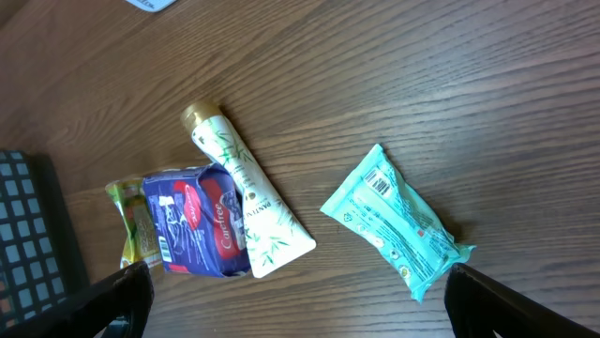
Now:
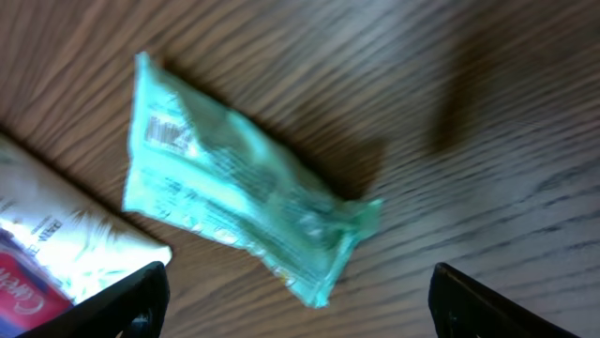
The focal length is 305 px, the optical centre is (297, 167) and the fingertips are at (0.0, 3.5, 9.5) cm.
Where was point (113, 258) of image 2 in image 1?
[287, 234]
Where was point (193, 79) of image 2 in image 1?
[393, 161]
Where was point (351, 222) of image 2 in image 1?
[458, 252]
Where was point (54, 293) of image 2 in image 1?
[236, 243]
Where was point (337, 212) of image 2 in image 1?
[454, 245]
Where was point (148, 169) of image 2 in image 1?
[353, 194]
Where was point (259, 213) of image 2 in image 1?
[414, 234]
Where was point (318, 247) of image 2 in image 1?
[440, 258]
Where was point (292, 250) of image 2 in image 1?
[422, 257]
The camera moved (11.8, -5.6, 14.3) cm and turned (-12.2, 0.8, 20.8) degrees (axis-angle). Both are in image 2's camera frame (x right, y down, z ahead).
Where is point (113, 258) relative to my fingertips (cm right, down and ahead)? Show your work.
Match in image 1: (287, 234)
Lens distortion: small
With the camera's turn undone = (287, 234) rotated by (12.2, -0.8, -20.8) degrees = (295, 169)
Parallax in x = 295 - 113 = 182 px
Pixels from centre = 295 - 297 = -2 px
Depth = (focal length * move right - pixels from centre * move ahead) / parallax = (305 * 11.8 - (-2) * 14.3) / 182 = (3599 - (-28.6)) / 182 = 3627.6 / 182 = 19.9 cm
Right of the camera = (x - centre x) * depth / focal length = (113 - 297) * 19.9 / 305 = -12.0 cm
Down from the camera = (y - centre y) * depth / focal length = (258 - 167) * 19.9 / 305 = 5.9 cm
From the fingertips = (right, down, depth) - fingertips = (-12.0, 5.9, 19.9) - (0.0, 3.5, 9.5) = (-12.0, 2.4, 10.4) cm
Would the fingertips close on that exact spot? no
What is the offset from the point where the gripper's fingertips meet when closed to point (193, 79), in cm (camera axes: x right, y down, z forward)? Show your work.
Match in image 1: (393, 161)
Lens distortion: small
With the camera's turn undone = (393, 161) rotated by (12.2, -0.8, -20.8) degrees = (371, 62)
Parallax in x = 371 - 193 = 178 px
Pixels from centre = 371 - 297 = 74 px
Depth = (focal length * move right - pixels from centre * move ahead) / parallax = (305 * 11.8 - 74 * 14.3) / 178 = (3599 - 1058.2) / 178 = 2540.8 / 178 = 14.3 cm
Right of the camera = (x - centre x) * depth / focal length = (193 - 297) * 14.3 / 305 = -4.9 cm
Down from the camera = (y - centre y) * depth / focal length = (79 - 167) * 14.3 / 305 = -4.1 cm
From the fingertips = (right, down, depth) - fingertips = (-4.9, -4.1, 14.3) - (0.0, 3.5, 9.5) = (-4.9, -7.6, 4.8) cm
Would the fingertips close on that exact spot? no
